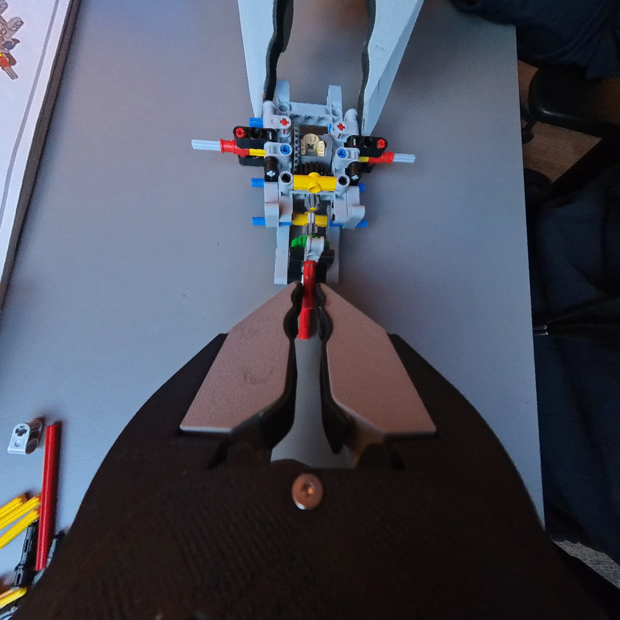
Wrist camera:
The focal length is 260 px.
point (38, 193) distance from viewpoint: 159 mm
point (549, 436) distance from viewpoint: 193 mm
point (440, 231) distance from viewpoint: 191 mm
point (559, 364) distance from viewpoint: 185 mm
